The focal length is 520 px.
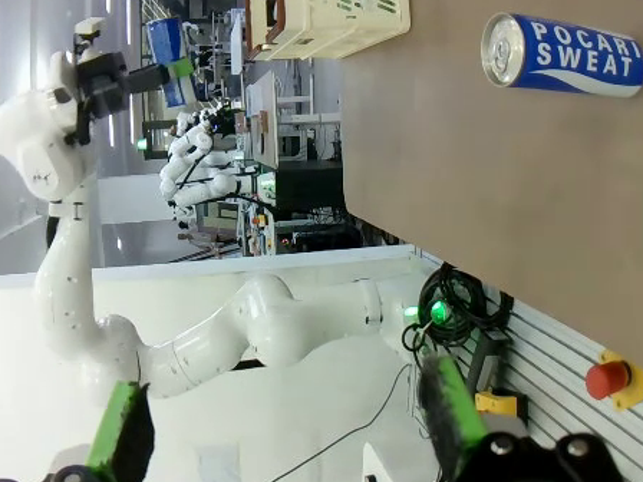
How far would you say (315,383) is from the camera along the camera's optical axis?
7.075ft

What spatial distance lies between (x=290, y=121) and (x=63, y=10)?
2801 mm

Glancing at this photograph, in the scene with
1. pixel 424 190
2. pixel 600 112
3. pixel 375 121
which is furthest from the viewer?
pixel 375 121

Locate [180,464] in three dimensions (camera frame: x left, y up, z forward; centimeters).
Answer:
(60.8, -98.3, 205.9)

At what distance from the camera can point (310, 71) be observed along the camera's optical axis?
4.892 metres

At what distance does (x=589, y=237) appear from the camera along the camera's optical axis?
0.433 meters

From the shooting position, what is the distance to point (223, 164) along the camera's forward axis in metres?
3.671

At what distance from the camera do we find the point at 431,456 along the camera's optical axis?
1116 mm

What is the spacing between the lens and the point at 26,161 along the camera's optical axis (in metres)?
0.693

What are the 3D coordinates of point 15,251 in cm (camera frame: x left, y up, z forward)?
(210.1, -7.8, 311.2)

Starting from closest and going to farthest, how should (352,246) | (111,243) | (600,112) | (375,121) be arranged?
(600,112), (375,121), (352,246), (111,243)

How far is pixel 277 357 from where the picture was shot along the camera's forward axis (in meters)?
0.916

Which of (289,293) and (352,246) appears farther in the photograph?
(352,246)

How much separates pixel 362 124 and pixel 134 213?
5.356 metres

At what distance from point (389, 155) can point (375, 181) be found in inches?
3.54

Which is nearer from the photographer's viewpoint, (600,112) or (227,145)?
(600,112)

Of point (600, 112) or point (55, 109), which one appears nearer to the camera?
point (600, 112)

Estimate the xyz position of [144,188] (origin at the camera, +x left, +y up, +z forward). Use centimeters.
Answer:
(209.8, 62.3, 584.6)

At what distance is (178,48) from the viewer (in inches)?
26.77

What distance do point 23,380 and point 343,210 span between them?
238.6cm

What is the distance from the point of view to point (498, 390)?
2.645ft

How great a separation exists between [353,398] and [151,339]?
0.923 m

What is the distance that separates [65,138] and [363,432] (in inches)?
77.94
